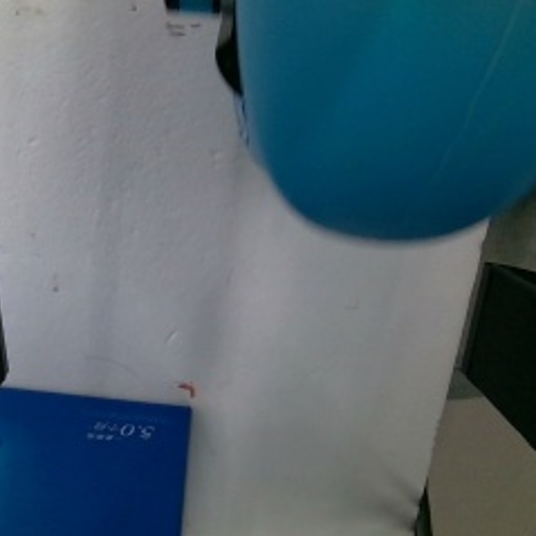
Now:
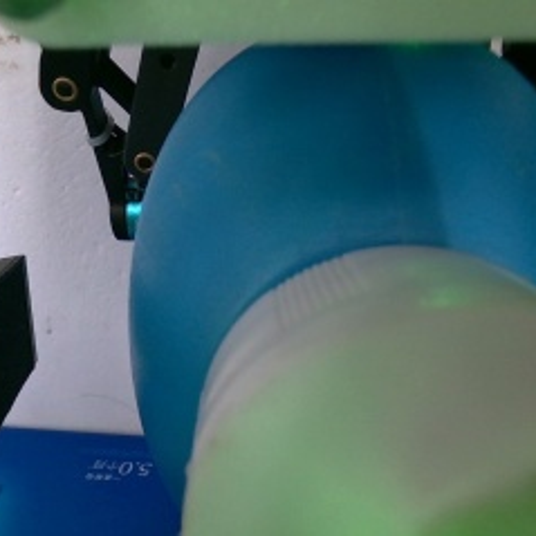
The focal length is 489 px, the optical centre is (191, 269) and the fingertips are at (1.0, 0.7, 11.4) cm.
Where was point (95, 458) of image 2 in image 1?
[96, 420]
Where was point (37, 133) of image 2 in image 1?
[57, 82]
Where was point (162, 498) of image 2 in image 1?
[165, 460]
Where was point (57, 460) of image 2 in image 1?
[56, 420]
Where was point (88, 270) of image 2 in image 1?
[100, 227]
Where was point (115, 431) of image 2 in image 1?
[117, 397]
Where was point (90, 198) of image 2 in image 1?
[106, 152]
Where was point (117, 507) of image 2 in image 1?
[119, 466]
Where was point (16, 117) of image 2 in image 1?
[37, 65]
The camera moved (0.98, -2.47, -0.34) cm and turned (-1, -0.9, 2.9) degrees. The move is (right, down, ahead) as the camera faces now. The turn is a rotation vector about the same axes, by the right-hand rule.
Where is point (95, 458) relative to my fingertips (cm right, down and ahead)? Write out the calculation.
In image 1: (96, 420)
Lens distortion: small
Corrected for the turn = (96, 420) rotated by (1, 0.9, -2.9) degrees = (112, 415)
Parallax in y = 415 - 458 = -43 px
Pixels from centre = 415 - 269 = 146 px
Depth = (focal length · move down - pixels from centre · move ahead) / parallax = (489 · (-2.47) - 146 · (-0.34)) / (-43) = (-1207.83 - (-49.64)) / (-43) = -1158.19 / (-43) = 26.9 cm
Right of the camera = (x - centre x) · depth / focal length = (95 - 191) · 26.9 / 489 = -5.3 cm
Down from the camera = (y - centre y) · depth / focal length = (458 - 269) · 26.9 / 489 = 10.4 cm
From the fingertips = (right, down, depth) - fingertips = (-5.3, 10.4, 26.9) - (1.0, 0.7, 11.4) = (-6.3, 9.7, 15.5) cm
Between the fingers? no
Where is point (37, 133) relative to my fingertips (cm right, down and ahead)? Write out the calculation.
In image 1: (57, 82)
Lens distortion: small
Corrected for the turn = (57, 82) rotated by (1, 0.9, -2.9) degrees = (55, 80)
Parallax in y = 80 - 133 = -53 px
Pixels from centre = 80 - 269 = -189 px
Depth = (focal length · move down - pixels from centre · move ahead) / parallax = (489 · (-2.47) - (-189) · (-0.34)) / (-53) = (-1207.83 - 64.26) / (-53) = -1272.09 / (-53) = 24.0 cm
Right of the camera = (x - centre x) · depth / focal length = (37 - 191) · 24.0 / 489 = -7.6 cm
Down from the camera = (y - centre y) · depth / focal length = (133 - 269) · 24.0 / 489 = -6.7 cm
From the fingertips = (right, down, depth) - fingertips = (-7.6, -6.7, 24.0) - (1.0, 0.7, 11.4) = (-8.6, -7.4, 12.6) cm
Between the fingers? no
